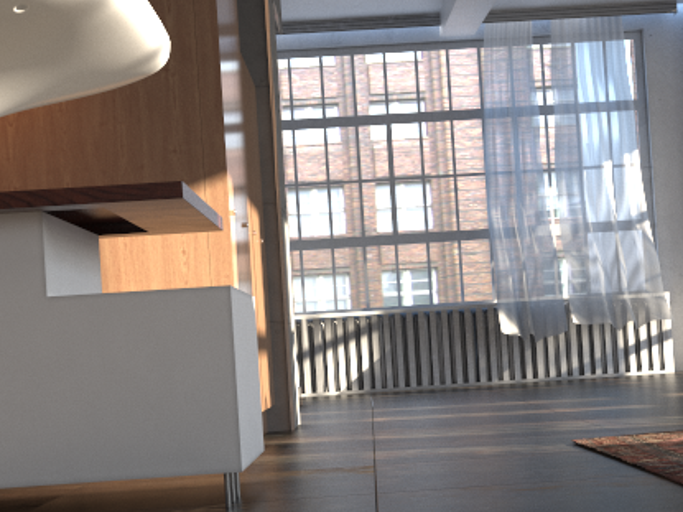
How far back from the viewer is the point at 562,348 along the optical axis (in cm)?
1531

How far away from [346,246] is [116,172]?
9334 millimetres

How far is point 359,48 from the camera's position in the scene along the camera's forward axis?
15.9m

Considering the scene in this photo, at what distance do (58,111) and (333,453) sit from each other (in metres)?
1.92

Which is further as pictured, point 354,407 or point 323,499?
point 354,407

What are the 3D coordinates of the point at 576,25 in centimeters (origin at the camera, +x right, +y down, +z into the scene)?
(253, -248, 1570)

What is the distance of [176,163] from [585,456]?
2.31 metres

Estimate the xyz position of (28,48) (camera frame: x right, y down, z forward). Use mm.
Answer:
(-411, -272, 1966)

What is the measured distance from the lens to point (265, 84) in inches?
345

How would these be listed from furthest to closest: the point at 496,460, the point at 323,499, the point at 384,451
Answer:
the point at 384,451, the point at 496,460, the point at 323,499

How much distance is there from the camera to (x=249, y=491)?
4.83 m

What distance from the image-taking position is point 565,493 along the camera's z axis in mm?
4087

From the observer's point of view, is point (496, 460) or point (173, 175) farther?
point (173, 175)

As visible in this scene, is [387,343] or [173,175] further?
[387,343]

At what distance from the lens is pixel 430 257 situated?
15721 mm

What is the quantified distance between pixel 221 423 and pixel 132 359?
0.32 metres

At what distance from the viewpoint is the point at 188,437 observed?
169 inches

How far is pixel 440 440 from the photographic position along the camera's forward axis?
6770mm

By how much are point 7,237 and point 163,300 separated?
0.49 meters

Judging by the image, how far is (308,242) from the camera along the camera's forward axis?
15.8 m

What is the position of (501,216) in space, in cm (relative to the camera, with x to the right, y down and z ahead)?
(171, -42, 1556)

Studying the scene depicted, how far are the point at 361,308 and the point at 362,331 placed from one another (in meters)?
0.41

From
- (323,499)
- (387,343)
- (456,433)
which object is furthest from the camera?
(387,343)
